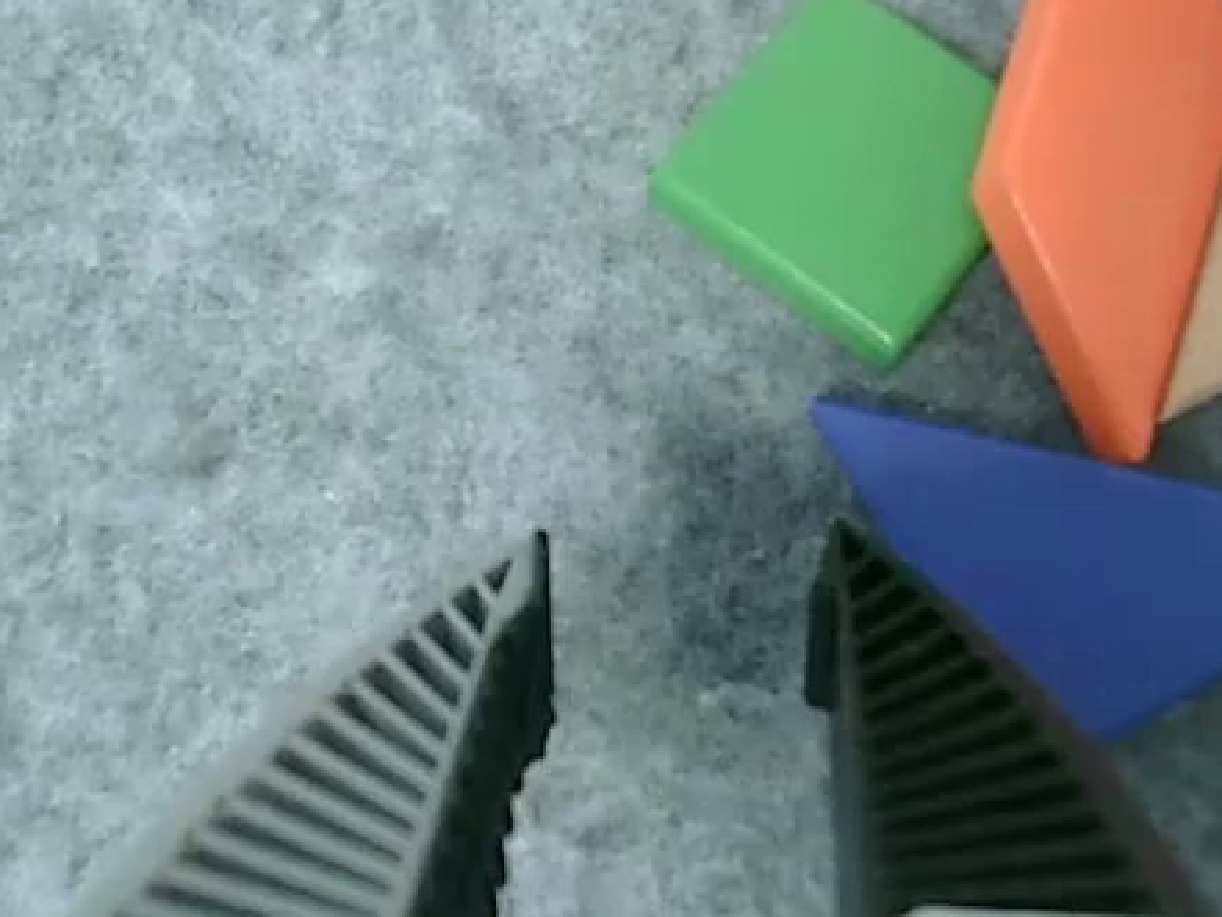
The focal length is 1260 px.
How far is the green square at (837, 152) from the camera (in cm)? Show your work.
Actual span ≈ 3.2 cm
Edges: (737, 75), (973, 258)
Apparent span = √((973 − 737)² + (258 − 75)²) = 299 px
Depth = focal length × actual span / apparent span = 1260 × 3.2 / 299 = 13.5 cm
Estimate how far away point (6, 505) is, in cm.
16.4
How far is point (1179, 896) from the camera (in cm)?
8.3
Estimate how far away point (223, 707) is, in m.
0.153
